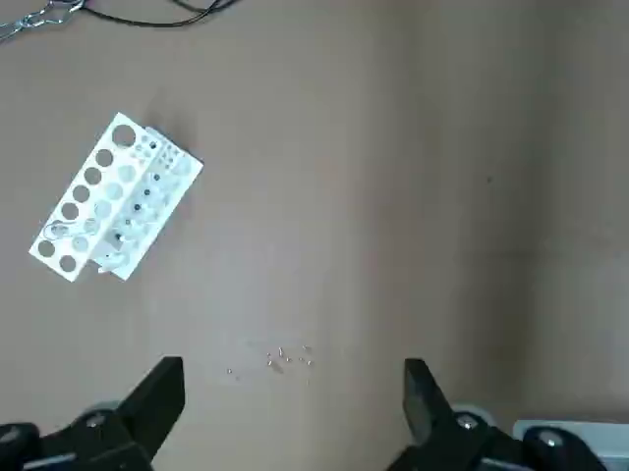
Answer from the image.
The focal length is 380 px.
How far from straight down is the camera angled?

6°

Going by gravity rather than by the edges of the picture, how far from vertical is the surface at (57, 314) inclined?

90°

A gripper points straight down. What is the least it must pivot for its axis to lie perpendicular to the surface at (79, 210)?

5°

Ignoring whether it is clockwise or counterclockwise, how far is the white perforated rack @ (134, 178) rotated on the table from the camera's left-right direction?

55°

